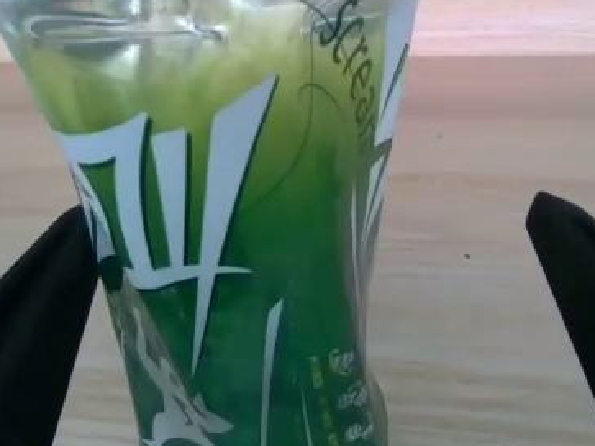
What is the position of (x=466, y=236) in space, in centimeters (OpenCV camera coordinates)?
(8.4, 0.7, 27.0)

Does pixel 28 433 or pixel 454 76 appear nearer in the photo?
pixel 28 433

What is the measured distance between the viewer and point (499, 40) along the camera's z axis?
457 millimetres

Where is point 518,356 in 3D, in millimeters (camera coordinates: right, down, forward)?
(86, 52, 211)

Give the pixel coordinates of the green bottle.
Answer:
(238, 269)

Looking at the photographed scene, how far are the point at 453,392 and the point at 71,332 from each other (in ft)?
0.489

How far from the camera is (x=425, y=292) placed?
0.241 metres

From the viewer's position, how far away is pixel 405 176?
317mm

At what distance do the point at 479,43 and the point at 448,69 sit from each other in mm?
45

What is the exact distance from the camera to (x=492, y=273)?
249mm

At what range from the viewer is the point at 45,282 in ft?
0.298

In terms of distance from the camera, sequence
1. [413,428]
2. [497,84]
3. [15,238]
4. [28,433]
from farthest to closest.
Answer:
1. [497,84]
2. [15,238]
3. [413,428]
4. [28,433]

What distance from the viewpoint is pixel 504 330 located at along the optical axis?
0.728 feet

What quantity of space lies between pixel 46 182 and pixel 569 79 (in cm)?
38.4

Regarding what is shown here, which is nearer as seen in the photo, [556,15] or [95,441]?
[95,441]

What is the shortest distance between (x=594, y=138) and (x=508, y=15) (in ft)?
0.515

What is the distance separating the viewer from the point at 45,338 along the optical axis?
0.280 ft

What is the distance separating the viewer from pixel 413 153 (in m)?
0.339
